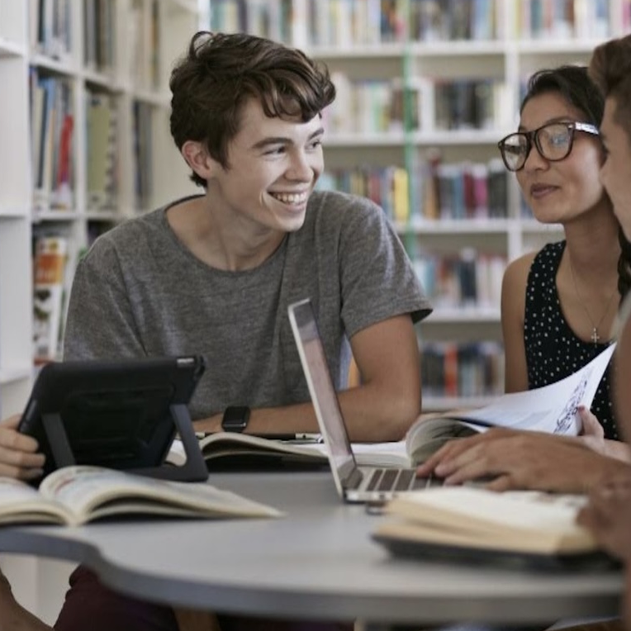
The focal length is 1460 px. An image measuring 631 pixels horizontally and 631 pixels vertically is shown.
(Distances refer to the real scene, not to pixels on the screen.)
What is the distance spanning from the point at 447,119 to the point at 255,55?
4.82m

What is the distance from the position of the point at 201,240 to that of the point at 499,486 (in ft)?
3.49

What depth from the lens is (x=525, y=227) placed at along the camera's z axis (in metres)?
6.89

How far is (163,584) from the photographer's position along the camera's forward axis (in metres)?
1.08

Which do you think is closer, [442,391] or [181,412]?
[181,412]

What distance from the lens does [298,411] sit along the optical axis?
6.84 ft

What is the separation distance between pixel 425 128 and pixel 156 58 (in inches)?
93.4

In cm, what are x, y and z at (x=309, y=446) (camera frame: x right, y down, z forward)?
(-1, 16, 182)

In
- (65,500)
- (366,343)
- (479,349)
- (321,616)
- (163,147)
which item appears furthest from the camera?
(479,349)

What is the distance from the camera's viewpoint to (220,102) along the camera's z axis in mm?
2270

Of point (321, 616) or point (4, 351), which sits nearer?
point (321, 616)

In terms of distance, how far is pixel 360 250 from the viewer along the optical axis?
2241 mm

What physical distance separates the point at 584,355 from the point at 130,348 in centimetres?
69

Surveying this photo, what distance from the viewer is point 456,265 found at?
699 centimetres

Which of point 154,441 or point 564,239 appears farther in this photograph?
point 564,239

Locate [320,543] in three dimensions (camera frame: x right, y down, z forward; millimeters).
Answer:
(4, 189, 1213)

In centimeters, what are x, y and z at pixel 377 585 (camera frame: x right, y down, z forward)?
(4, 19, 103)

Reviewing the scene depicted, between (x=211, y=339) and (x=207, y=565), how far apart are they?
3.78 feet

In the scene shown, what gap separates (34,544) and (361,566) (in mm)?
331

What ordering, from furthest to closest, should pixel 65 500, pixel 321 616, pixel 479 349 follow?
1. pixel 479 349
2. pixel 65 500
3. pixel 321 616

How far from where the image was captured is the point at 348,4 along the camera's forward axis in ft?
22.8

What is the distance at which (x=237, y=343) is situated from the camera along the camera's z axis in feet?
7.41

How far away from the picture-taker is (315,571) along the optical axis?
1.09 meters
